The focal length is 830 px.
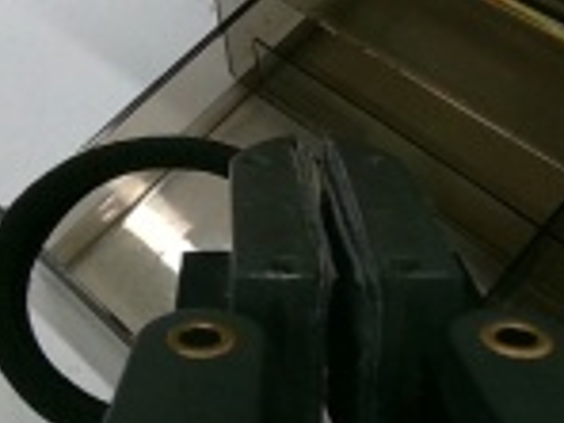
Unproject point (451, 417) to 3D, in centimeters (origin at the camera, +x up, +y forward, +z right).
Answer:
(-1.7, 7.2, 1.4)

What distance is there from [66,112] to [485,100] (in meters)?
0.11

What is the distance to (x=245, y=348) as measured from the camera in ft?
0.23

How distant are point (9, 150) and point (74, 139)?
0.02 metres

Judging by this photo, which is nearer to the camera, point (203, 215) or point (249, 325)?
point (249, 325)

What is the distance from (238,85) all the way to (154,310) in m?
0.05

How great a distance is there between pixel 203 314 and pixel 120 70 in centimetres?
14.3

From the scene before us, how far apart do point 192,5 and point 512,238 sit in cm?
10.5

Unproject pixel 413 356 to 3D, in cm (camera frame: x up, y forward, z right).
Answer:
(-1.3, 7.8, 1.2)

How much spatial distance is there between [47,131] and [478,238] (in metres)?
0.10

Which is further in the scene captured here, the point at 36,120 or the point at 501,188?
the point at 36,120

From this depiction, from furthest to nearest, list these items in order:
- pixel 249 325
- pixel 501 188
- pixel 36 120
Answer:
pixel 36 120, pixel 501 188, pixel 249 325

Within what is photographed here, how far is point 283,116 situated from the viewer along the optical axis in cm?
19.2

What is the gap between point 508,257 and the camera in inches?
6.54

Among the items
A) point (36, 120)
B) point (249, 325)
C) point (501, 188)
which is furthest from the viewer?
point (36, 120)

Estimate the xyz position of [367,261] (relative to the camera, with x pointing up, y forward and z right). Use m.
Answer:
(-0.005, 0.080, 0.008)

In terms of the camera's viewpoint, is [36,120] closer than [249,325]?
No

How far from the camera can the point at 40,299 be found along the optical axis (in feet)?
0.58

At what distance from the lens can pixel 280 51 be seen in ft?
0.61

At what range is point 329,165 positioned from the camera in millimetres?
104

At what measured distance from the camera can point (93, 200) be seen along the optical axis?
0.18 m

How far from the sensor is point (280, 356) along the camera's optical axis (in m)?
0.08

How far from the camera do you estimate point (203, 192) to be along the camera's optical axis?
0.604ft
